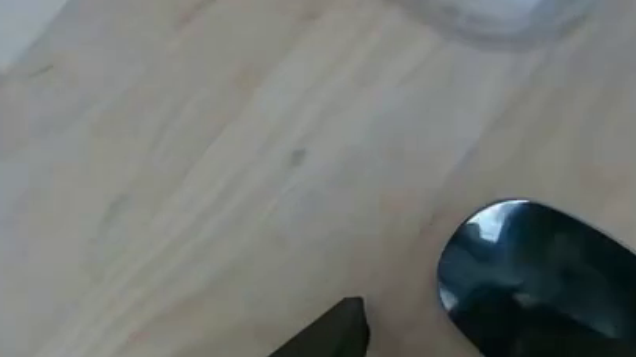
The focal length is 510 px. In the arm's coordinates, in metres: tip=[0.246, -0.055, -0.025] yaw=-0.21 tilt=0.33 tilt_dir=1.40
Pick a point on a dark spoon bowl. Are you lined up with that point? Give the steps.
Dark spoon bowl: pixel (558, 285)
Spot straight below the gripper: (429, 312)
Error right in the image: about 0.022 m
Error up in the image: about 0.008 m
Image right, in the arm's axes = (cos(yaw), sin(yaw)) = (cos(-0.21), sin(-0.21)) = (0.978, -0.208)
Image up, in the arm's axes = (-sin(yaw), cos(yaw)) = (0.208, 0.978)
Move = error right * image right + error up * image up = 0.022 * (0.978, -0.208) + 0.008 * (0.208, 0.978) = (0.023, 0.003) m
Goal = tip + move = (0.246, -0.055) + (0.023, 0.003) = (0.269, -0.052) m
Distance to move = sqrt(0.023^2 + 0.003^2) = 0.023 m
Lined up (within 0.02 m)? 0.023 >= 0.02, so no
